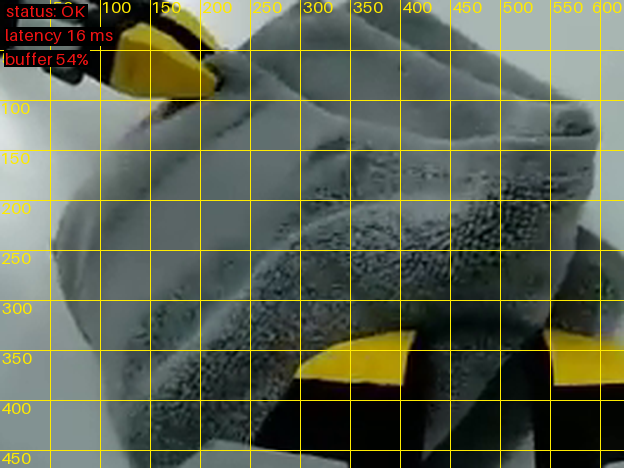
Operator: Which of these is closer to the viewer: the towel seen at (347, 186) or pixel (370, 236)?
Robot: Pixel (370, 236).
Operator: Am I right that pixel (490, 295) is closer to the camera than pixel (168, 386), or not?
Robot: Yes.
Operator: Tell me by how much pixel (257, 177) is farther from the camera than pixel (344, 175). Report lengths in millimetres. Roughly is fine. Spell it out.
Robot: Twenty-seven millimetres.
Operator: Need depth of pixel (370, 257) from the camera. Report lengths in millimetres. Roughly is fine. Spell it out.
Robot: One hundred thirteen millimetres.
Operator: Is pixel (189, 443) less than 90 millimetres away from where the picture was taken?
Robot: No.
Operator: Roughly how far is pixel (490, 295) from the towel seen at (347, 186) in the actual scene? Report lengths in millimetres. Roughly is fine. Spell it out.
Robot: Fifty-one millimetres.
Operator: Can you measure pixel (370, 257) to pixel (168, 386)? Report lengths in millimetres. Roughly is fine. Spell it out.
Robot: Sixty-six millimetres.
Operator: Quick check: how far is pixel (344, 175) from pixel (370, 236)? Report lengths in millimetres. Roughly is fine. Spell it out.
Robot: Twenty-nine millimetres.
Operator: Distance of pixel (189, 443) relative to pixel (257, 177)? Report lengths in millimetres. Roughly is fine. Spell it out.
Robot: Eighty-seven millimetres.
